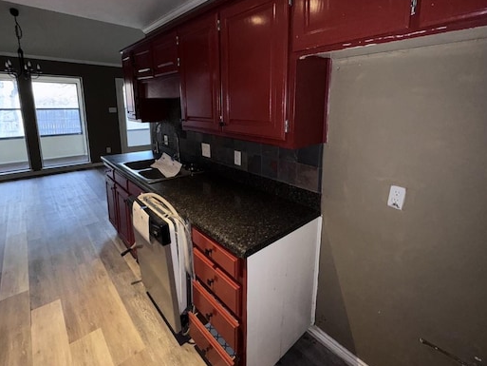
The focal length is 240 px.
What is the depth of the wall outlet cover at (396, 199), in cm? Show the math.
Endpoints: (398, 186), (394, 208)
True size ≈ 11.3 cm
Size in pixels = √((398 - 394)² + (208 - 186)²) = 22 px
Depth = focal length × true size / size in pixels = 240 × 11.3 / 22 = 123.3 cm
